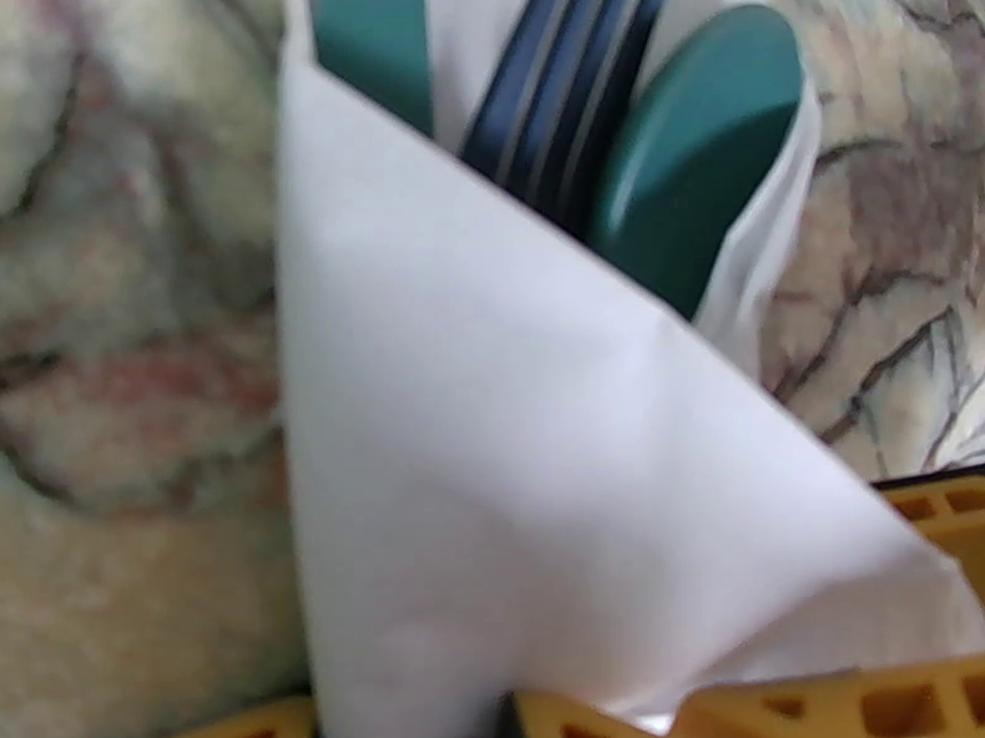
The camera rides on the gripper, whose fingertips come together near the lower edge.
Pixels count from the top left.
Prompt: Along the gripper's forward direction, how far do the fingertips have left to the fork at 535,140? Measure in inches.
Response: 1.0

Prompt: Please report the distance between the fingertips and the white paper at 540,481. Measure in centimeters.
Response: 3.6

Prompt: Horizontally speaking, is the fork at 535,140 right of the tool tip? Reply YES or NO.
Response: YES

